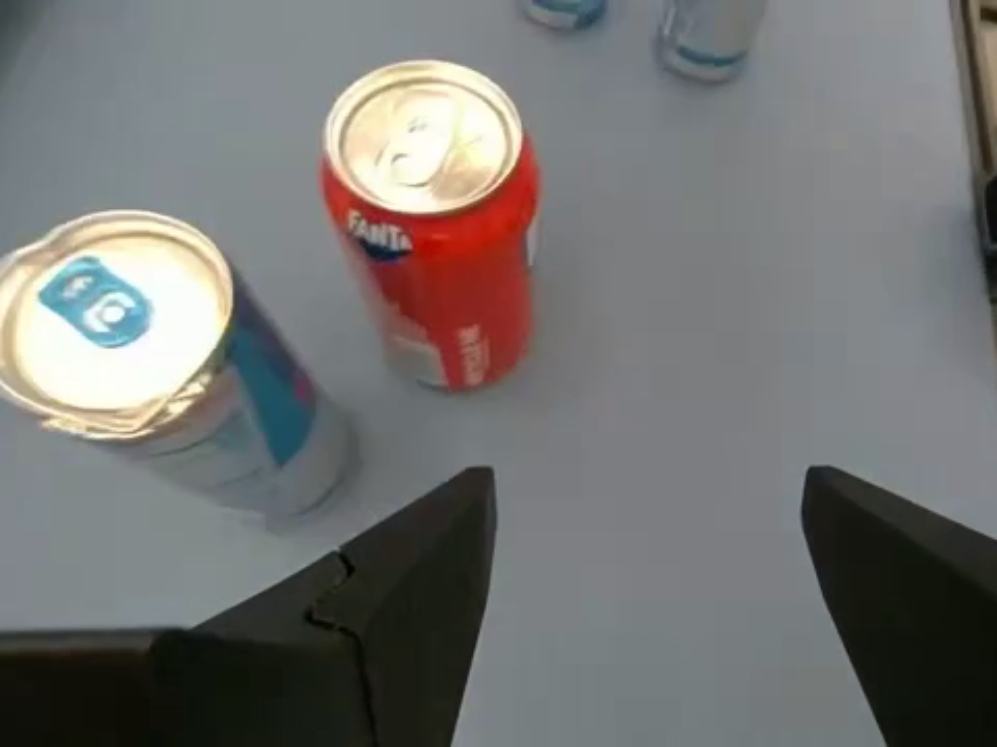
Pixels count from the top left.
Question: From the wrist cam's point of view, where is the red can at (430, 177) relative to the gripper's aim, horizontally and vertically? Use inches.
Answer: 2.0 inches left, 1.8 inches up

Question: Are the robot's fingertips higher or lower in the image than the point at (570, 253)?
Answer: lower

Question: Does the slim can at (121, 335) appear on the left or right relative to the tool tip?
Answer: left

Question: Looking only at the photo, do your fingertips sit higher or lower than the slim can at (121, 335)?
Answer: lower

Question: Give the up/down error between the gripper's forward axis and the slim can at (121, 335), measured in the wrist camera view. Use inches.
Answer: 0.7 inches up

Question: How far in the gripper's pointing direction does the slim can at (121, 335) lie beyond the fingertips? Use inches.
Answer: about 1.4 inches

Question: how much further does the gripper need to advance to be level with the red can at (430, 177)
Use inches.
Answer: about 3.2 inches

